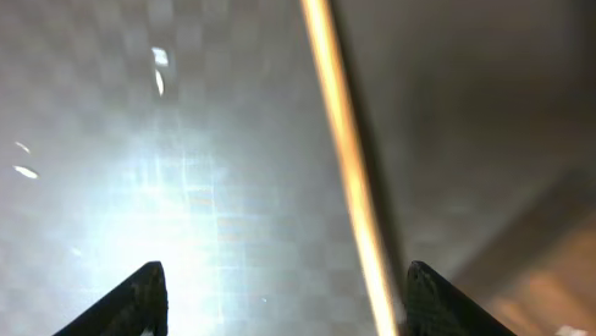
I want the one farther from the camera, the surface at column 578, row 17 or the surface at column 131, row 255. Of the surface at column 578, row 17 and the surface at column 131, row 255, the camera is farther from the surface at column 131, row 255.
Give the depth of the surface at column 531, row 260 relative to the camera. From the look of it, the surface at column 531, row 260 is 17.5 cm from the camera.
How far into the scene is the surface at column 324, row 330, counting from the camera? From where the picture was taken, the surface at column 324, row 330 is about 18.9 cm away.
